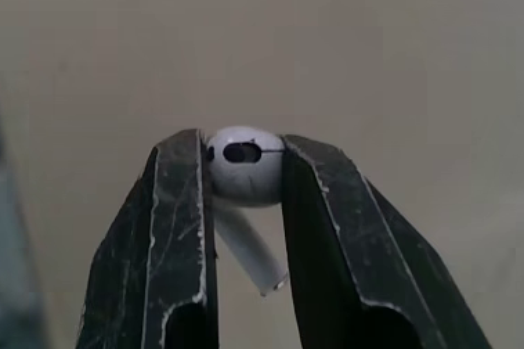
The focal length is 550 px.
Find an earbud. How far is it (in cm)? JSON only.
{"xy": [244, 155], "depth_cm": 9.1}
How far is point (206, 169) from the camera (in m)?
0.086
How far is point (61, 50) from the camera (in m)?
0.141
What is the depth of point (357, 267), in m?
0.062
